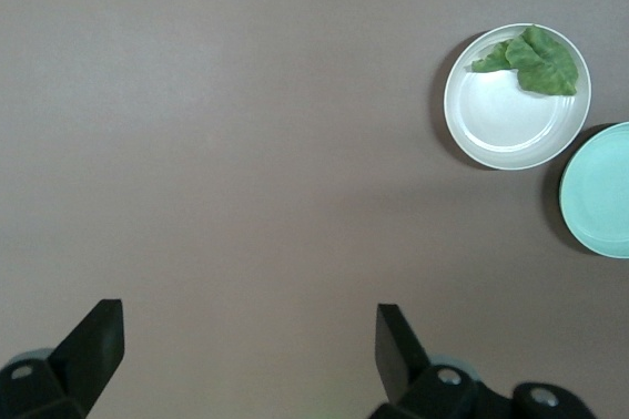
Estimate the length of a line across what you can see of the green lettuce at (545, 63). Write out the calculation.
Physical span ≈ 11.4 cm
Opposite edges: (495, 45), (576, 74)
Span in the image = √((576 − 495)² + (74 − 45)²) = 86 px
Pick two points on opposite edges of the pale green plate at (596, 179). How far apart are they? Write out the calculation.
Physical span ≈ 16.5 cm
Opposite edges: (594, 136), (594, 251)
Span in the image = 251 − 136 = 115 px
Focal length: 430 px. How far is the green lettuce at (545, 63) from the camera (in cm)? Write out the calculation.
Distance = focal length × physical span ÷ span in the image = 430 × 11.4 ÷ 86 = 57.0 cm
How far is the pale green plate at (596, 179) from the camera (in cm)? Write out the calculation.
Distance = focal length × physical span ÷ span in the image = 430 × 16.5 ÷ 115 = 61.7 cm
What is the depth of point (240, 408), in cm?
68.6
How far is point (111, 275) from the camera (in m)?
0.659
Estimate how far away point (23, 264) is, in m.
0.659
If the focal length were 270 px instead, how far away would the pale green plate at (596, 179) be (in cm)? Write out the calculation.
Distance = focal length × physical span ÷ span in the image = 270 × 16.5 ÷ 115 = 38.7 cm
